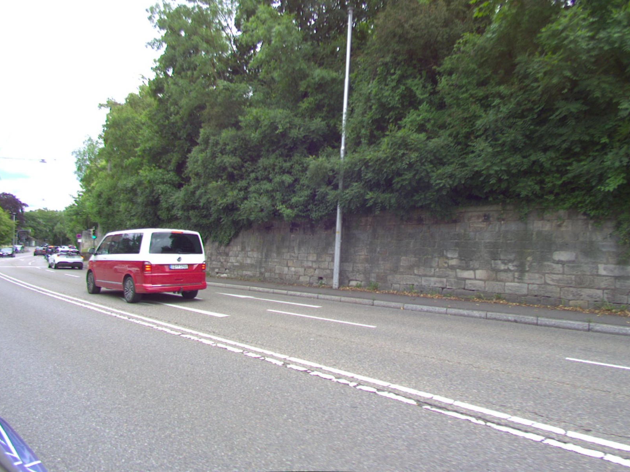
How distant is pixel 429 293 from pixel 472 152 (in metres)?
3.98

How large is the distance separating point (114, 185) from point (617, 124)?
92.4 feet

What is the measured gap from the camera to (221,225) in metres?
18.9

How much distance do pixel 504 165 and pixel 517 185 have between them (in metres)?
0.69

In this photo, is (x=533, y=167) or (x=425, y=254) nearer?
(x=533, y=167)

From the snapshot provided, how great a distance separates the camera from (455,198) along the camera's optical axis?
11.0 m

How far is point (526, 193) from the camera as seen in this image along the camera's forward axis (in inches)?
371

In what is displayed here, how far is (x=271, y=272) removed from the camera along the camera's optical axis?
52.8 feet

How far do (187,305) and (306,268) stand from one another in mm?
5044

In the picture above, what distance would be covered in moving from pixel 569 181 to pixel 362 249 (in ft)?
20.2

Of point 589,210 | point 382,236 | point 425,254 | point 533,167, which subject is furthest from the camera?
point 382,236

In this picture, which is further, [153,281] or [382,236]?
[382,236]

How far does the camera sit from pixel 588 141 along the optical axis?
8508 millimetres

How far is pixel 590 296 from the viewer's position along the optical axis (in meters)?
8.90

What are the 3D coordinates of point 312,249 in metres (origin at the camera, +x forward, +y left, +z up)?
(14.70, 0.09, -0.49)

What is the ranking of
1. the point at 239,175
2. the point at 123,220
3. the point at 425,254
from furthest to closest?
the point at 123,220 > the point at 239,175 > the point at 425,254

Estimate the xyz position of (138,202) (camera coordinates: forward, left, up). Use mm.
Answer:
(24222, 10949, 2020)

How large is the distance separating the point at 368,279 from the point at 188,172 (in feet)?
39.2

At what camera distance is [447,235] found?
1122 cm

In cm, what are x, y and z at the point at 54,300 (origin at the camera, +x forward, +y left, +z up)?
(1194, 797, -191)

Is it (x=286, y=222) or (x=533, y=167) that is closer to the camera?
(x=533, y=167)

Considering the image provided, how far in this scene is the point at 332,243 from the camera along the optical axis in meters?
14.1

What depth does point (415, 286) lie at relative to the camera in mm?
11692
